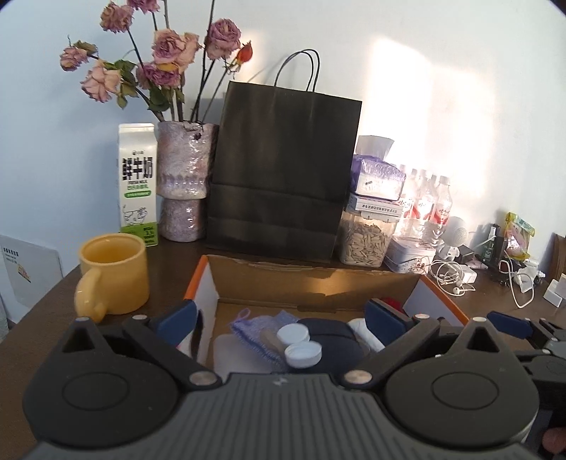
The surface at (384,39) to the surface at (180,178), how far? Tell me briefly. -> Around 0.566 metres.
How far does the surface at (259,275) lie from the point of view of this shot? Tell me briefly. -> Close to 0.347 metres.
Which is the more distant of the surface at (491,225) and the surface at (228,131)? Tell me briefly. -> That's the surface at (491,225).
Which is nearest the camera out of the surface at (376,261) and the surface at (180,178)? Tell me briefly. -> The surface at (180,178) is closest.
